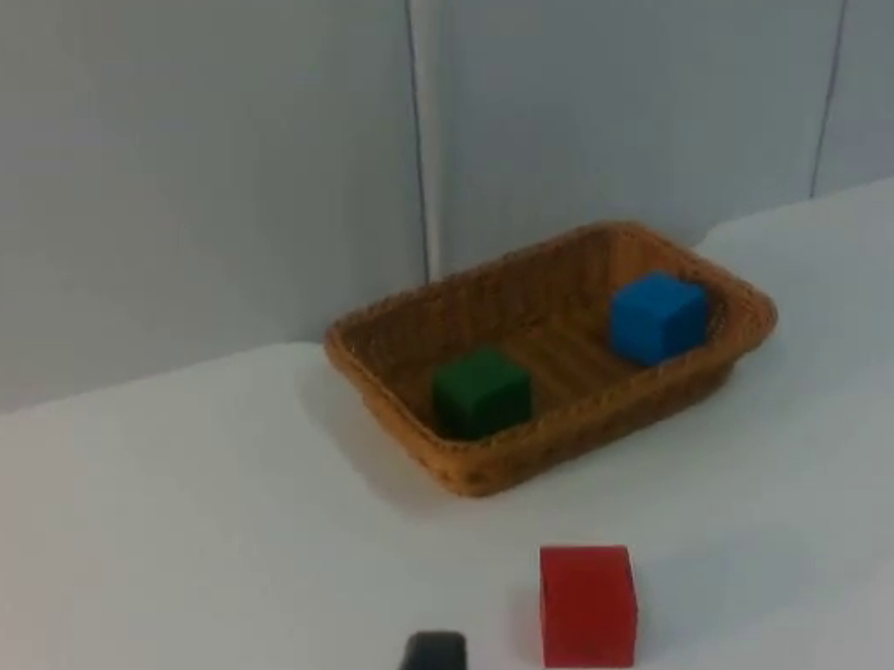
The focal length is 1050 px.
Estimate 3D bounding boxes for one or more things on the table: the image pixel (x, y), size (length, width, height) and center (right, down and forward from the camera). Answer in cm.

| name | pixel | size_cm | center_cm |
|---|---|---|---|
| red cube | [588, 605] | [5.0, 4.3, 5.0] | [7.6, 15.5, 57.7] |

